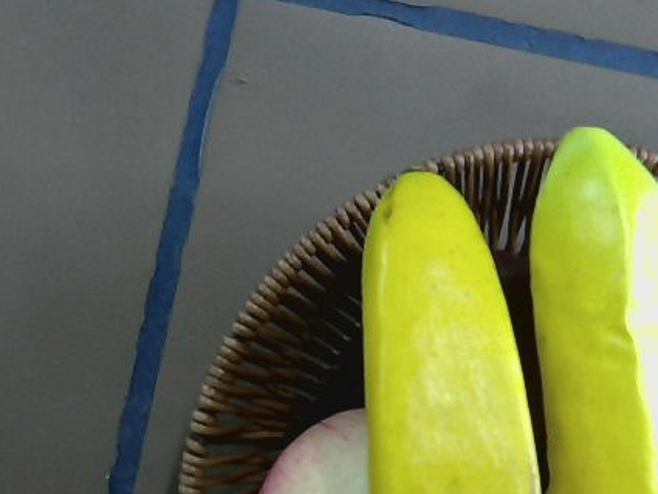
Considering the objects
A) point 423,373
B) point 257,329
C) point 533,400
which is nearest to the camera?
point 423,373

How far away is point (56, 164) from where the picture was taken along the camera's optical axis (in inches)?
10.26

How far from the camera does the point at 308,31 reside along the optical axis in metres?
0.27

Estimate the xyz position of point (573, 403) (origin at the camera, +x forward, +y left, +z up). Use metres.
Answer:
(0.174, -0.059, -0.038)

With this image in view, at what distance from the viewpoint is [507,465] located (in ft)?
0.50

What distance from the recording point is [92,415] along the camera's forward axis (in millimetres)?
255

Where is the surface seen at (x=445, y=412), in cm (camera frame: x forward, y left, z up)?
(15.6, -2.5, -3.6)

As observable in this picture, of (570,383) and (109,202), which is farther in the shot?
(109,202)

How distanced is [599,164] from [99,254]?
0.17m

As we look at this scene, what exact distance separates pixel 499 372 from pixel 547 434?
0.03 m

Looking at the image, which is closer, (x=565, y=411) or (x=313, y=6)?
(x=565, y=411)

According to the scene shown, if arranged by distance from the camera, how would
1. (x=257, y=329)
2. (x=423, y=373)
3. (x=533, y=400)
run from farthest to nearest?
(x=257, y=329)
(x=533, y=400)
(x=423, y=373)

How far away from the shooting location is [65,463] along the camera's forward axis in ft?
0.83

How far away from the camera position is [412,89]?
27.2 centimetres

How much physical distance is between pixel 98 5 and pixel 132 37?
1.7 centimetres

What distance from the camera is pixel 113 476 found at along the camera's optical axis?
0.831ft

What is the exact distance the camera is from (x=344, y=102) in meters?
0.27

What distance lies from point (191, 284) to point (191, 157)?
0.05 meters

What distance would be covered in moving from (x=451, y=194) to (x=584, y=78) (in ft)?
0.39

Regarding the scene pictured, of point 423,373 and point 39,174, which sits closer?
point 423,373

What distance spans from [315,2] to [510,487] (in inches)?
7.52

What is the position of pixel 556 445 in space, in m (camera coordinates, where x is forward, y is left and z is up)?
(0.177, -0.056, -0.049)

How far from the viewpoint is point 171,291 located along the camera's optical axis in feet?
0.85
